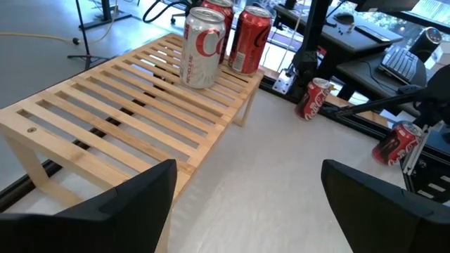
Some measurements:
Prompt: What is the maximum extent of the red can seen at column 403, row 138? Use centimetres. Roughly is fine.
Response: 13

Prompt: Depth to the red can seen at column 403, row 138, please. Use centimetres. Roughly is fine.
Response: 58

